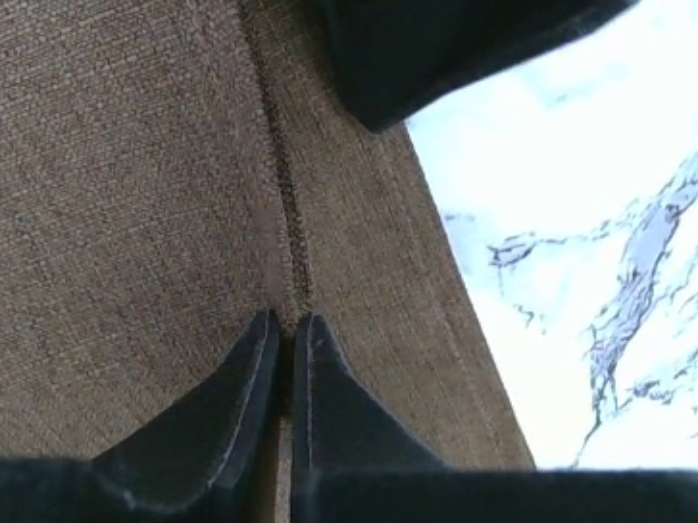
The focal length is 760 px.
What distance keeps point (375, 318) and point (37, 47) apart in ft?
0.335

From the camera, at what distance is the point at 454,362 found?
0.205 metres

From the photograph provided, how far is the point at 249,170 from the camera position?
0.161m

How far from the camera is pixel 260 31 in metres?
0.161

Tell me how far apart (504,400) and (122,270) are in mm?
112

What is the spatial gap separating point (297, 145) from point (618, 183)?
0.295ft

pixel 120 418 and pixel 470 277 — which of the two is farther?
pixel 470 277

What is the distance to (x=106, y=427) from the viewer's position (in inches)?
7.16

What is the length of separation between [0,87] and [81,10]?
2.3 centimetres

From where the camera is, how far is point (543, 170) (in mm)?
196

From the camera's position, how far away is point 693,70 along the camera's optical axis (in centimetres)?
19.7

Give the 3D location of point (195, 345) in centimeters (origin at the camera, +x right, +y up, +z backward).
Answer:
(-3.6, -1.9, -17.6)

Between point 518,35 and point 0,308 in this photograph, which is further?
point 0,308

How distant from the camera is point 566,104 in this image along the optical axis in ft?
0.626

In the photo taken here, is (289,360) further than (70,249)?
No

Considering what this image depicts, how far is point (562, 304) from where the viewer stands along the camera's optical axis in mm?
214

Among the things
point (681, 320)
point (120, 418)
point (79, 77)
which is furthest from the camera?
point (681, 320)

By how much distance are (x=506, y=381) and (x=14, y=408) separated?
132 mm

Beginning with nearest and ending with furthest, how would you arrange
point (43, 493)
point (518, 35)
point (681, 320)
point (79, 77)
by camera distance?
point (43, 493) < point (518, 35) < point (79, 77) < point (681, 320)

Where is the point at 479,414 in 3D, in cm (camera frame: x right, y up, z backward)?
(3.7, -4.3, -21.4)

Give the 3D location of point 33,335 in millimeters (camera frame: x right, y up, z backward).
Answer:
(-72, -17, -169)

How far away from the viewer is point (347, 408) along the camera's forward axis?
97 mm

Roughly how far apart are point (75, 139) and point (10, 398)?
65 millimetres
